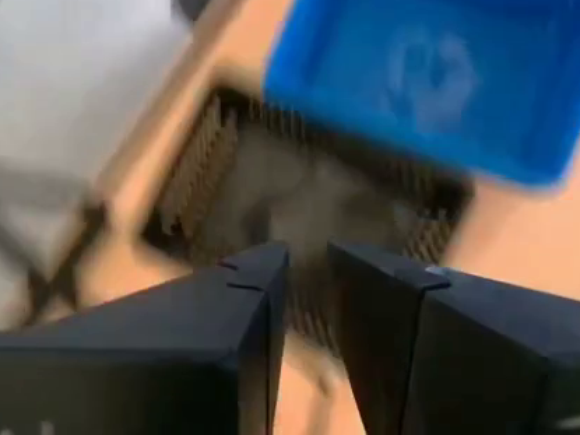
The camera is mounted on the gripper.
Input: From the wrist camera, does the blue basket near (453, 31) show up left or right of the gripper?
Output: Right, as far as I can tell.
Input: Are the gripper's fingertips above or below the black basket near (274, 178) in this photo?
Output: In the photo, the gripper's fingertips are below the black basket near (274, 178).
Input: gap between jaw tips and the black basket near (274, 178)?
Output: Approximately 22.0 cm.
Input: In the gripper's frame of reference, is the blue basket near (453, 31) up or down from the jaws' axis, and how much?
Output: Moving 5.1 cm up aligns it.
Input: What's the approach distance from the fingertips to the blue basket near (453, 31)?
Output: 21.7 cm in the pointing direction.
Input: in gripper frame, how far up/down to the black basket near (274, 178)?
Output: The gripper should go 5.0 cm down.
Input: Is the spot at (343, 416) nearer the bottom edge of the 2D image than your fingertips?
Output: Yes.
